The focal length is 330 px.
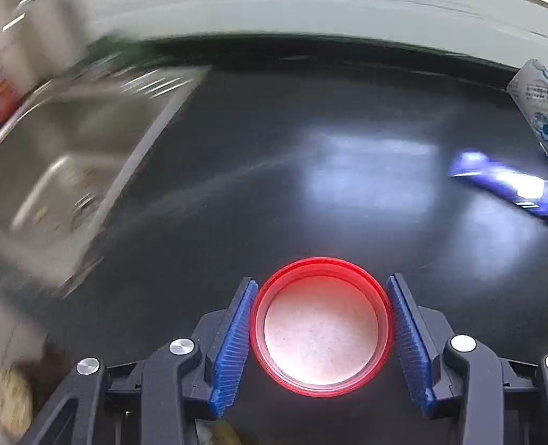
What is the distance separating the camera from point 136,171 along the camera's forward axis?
38.6 cm

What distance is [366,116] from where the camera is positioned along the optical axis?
39.3cm

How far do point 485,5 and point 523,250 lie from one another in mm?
360

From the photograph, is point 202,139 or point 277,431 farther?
point 202,139

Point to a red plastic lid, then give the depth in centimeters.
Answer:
(321,331), 11.0 centimeters

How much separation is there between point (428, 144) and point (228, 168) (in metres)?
0.241

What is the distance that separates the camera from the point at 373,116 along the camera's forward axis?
392 mm

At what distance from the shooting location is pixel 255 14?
0.458 meters

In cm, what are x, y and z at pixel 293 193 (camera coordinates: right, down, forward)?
(2.0, -3.0, 33.6)

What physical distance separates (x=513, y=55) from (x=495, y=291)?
0.394m

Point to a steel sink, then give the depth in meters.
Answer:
(62, 175), 0.667 meters

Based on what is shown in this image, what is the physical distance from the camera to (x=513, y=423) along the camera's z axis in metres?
0.177

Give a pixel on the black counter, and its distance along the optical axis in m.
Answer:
[318, 175], 0.346 m

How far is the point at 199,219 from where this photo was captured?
0.333m

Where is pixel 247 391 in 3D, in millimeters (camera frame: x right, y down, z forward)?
(-24, 134, 235)

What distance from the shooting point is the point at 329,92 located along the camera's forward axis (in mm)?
429

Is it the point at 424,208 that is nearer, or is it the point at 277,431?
the point at 277,431

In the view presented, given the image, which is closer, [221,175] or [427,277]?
[427,277]

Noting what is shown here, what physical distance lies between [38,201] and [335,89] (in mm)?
697

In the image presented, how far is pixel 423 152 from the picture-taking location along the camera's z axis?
0.348m
